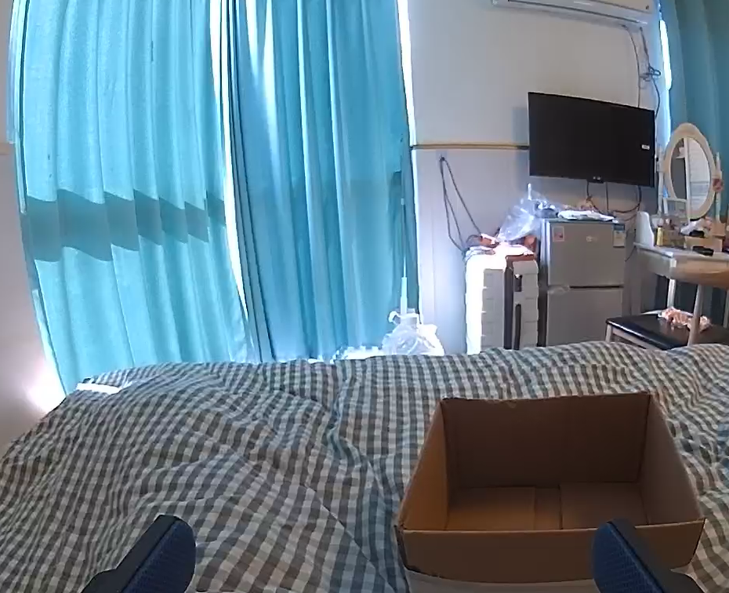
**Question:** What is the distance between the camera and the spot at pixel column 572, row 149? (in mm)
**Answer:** 2218 millimetres.

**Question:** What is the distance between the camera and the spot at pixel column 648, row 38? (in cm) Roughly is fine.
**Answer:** 213 centimetres.

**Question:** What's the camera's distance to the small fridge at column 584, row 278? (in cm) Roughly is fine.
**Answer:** 204 centimetres.

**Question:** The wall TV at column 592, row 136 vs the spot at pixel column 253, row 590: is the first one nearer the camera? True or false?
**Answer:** False.

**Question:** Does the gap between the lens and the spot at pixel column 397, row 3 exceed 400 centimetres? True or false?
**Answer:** False.

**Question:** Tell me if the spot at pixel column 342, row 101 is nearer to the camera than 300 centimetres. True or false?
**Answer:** True.

